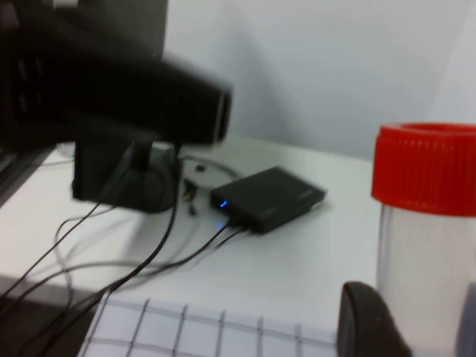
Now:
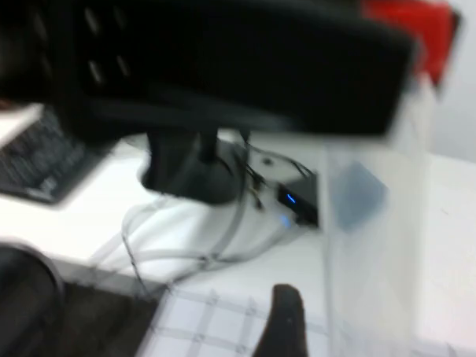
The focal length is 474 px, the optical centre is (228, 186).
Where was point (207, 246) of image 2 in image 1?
[143, 254]
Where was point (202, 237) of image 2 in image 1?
[137, 245]
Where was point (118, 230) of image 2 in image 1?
[48, 241]
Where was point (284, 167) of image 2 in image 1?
[216, 172]
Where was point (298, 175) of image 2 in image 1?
[229, 180]
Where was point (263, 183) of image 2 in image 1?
[196, 190]
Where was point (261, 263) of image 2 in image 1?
[194, 267]
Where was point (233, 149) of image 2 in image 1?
[166, 157]
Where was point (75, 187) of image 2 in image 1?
[2, 199]
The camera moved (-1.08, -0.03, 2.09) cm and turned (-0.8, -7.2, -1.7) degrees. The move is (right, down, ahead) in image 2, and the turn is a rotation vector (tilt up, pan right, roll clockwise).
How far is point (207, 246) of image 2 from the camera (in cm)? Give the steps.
Same point in image 1: (143, 254)
Lens distortion: small
Corrected for the turn = (143, 254) rotated by (0.8, 7.2, 1.7) degrees = (202, 245)
Parallax in x = 202 - 207 = -5 px, too small to triangulate
Depth: about 60.7 cm
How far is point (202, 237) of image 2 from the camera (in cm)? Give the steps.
Same point in image 1: (137, 245)
Lens distortion: small
Corrected for the turn = (137, 245) rotated by (0.8, 7.2, 1.7) degrees = (196, 236)
Parallax in x = 196 - 202 = -6 px, too small to triangulate
Depth: about 62.2 cm
